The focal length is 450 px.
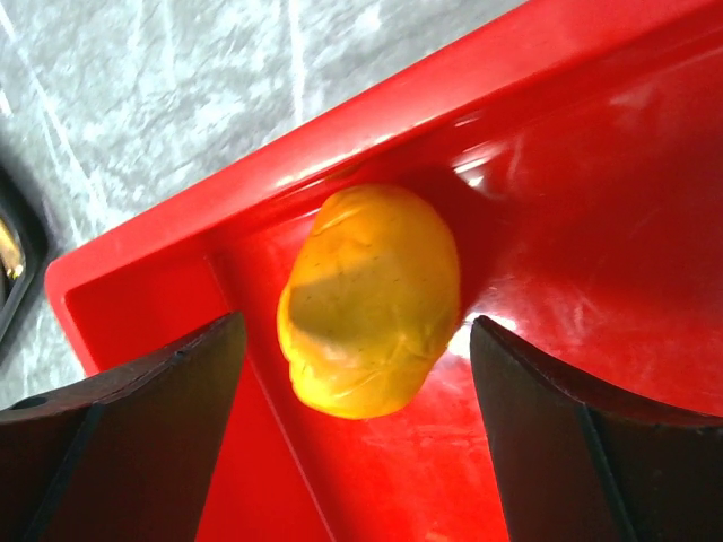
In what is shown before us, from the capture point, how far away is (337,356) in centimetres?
14.6

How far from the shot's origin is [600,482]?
63 mm

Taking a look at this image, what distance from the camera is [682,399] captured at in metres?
0.154

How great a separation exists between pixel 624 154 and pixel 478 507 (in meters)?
0.171

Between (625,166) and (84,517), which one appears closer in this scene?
(84,517)

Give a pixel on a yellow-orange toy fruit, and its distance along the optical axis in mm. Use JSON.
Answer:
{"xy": [371, 299], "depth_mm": 139}

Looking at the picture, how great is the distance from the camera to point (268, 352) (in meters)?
0.246

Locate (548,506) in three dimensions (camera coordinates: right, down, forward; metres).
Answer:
(0.033, 0.044, 0.082)

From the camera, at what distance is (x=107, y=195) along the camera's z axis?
27.6 centimetres

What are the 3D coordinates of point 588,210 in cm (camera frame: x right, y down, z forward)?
(7.4, -2.0, 15.0)

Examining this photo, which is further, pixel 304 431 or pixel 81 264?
pixel 304 431

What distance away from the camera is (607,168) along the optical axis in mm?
143

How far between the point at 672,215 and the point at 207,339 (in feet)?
0.476

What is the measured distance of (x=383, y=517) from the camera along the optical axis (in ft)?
0.813

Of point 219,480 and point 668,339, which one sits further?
point 219,480

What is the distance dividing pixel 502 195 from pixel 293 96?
0.329ft

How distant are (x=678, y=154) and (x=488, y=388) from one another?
0.092m

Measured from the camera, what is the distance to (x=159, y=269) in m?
0.214
